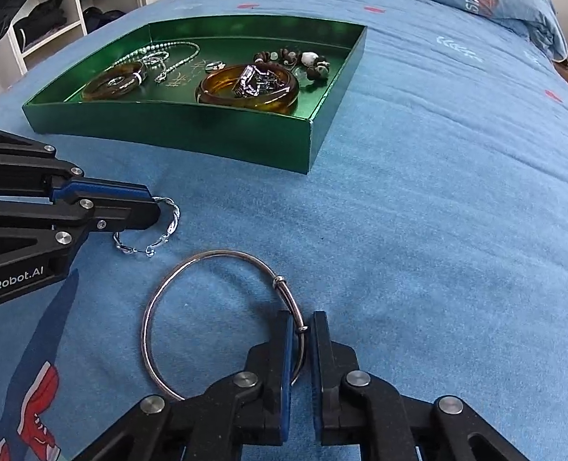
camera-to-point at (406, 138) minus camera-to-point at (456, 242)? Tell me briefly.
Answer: 5.2 centimeters behind.
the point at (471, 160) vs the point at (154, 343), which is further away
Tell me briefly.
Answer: The point at (471, 160) is further away.
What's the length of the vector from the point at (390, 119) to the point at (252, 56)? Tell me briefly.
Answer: 16.3 centimeters or so.
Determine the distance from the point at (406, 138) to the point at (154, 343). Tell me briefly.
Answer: Straight line: 18.9 centimeters.
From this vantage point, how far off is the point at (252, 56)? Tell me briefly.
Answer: Close to 27.0 centimeters.
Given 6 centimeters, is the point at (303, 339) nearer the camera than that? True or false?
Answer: False.
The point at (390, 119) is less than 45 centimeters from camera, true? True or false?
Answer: True.
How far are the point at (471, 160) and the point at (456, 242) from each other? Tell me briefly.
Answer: About 8.1 centimeters, straight-line.
